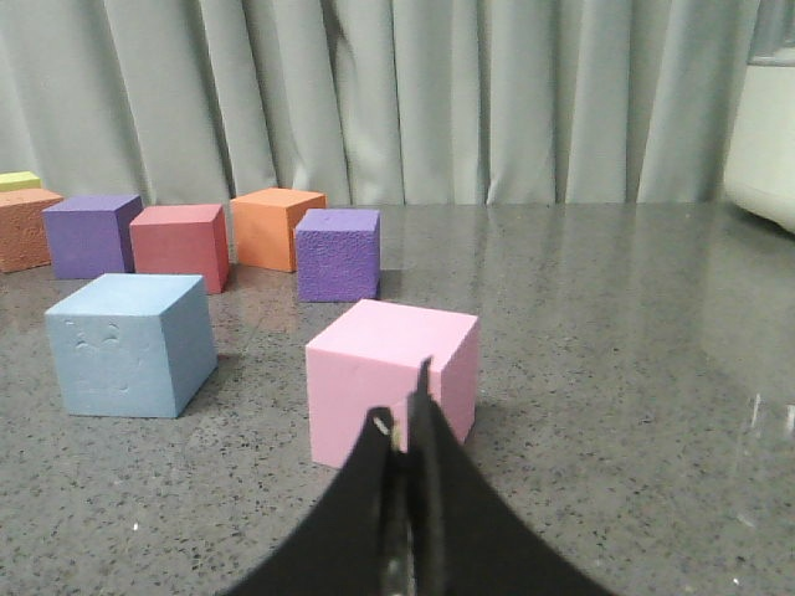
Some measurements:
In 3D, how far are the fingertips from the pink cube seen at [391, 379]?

The fingertips are 134 mm from the pink cube seen at [391, 379].

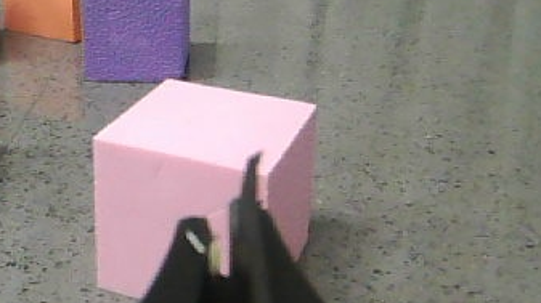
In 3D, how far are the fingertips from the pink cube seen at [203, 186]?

The fingertips are 135 mm from the pink cube seen at [203, 186].

